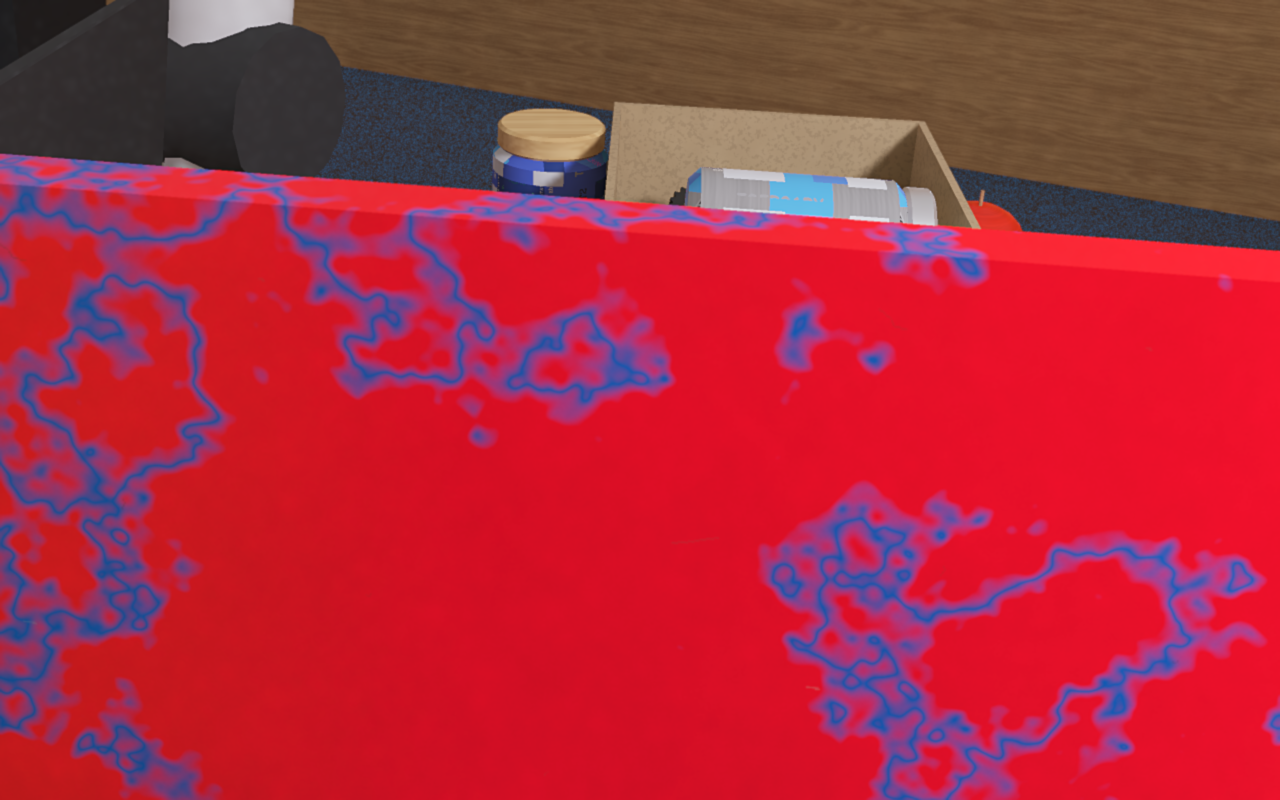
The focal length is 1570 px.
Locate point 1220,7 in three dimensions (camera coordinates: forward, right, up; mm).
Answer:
(3322, 1225, 828)

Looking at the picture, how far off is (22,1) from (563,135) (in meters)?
2.375

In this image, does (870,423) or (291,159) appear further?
(291,159)

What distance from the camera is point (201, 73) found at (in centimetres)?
92.6

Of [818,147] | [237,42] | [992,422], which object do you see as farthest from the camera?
[818,147]

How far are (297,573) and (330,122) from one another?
0.650 meters

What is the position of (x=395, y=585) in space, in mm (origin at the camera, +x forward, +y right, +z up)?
(391, -61, -46)

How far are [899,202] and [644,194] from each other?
269 mm

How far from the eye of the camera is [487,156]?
3.523m

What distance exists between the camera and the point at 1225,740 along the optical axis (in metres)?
0.397

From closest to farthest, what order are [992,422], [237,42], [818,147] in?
[992,422]
[237,42]
[818,147]

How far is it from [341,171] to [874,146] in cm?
250.3

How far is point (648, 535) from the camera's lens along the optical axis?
380mm

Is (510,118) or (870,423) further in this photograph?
(510,118)

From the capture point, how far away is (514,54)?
3.945 meters

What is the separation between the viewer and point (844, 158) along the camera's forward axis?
1.021 metres

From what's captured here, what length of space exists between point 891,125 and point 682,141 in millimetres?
135

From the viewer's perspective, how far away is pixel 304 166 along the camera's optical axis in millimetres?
983

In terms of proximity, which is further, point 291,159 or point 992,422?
point 291,159

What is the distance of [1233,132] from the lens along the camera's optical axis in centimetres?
341.2

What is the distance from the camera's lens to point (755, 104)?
377.3 cm

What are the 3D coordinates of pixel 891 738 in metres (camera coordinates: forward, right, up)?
(0.403, 0.064, -0.087)
